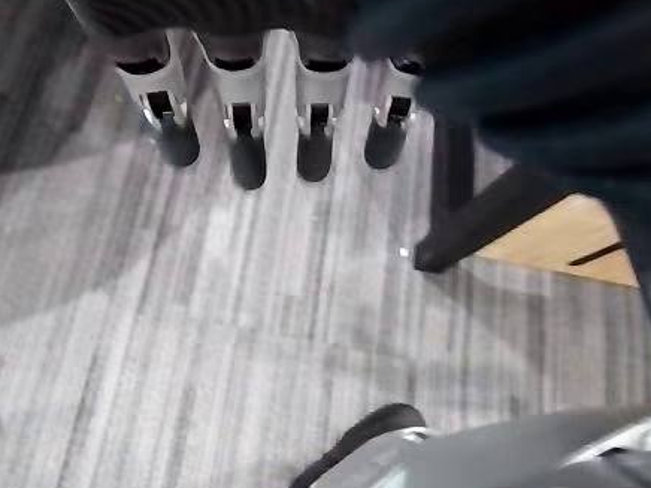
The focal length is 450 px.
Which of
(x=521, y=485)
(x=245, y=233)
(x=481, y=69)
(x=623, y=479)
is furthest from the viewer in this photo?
(x=245, y=233)

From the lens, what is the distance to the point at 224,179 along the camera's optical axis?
66.1cm

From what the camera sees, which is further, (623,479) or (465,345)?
(465,345)

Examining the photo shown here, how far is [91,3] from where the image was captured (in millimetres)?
77

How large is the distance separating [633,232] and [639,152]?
23mm

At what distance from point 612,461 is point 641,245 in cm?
15.0

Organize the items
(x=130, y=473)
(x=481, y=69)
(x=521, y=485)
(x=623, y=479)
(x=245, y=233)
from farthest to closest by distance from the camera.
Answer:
(x=245, y=233), (x=130, y=473), (x=521, y=485), (x=623, y=479), (x=481, y=69)

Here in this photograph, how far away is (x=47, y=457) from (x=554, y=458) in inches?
22.57

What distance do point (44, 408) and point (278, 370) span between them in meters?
0.303

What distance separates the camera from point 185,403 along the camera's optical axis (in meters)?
0.556

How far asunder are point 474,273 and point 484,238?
15.7 cm

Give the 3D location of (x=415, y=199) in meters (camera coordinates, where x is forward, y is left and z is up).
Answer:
(0.696, -0.134, 0.065)

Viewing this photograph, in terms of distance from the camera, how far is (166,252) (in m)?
0.615

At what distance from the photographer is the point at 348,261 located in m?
0.653

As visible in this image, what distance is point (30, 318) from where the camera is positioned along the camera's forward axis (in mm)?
564

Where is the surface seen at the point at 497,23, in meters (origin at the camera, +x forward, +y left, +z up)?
(0.059, -0.020, 0.026)

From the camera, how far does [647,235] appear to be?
91 mm

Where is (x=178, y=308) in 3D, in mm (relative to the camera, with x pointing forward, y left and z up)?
(592, 199, -87)

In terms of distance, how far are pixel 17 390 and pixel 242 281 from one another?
1.048ft

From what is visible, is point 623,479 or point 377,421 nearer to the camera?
point 623,479

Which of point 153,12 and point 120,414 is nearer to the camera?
point 153,12

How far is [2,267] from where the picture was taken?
22.83 inches

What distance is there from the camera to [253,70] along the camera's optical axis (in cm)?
12.8
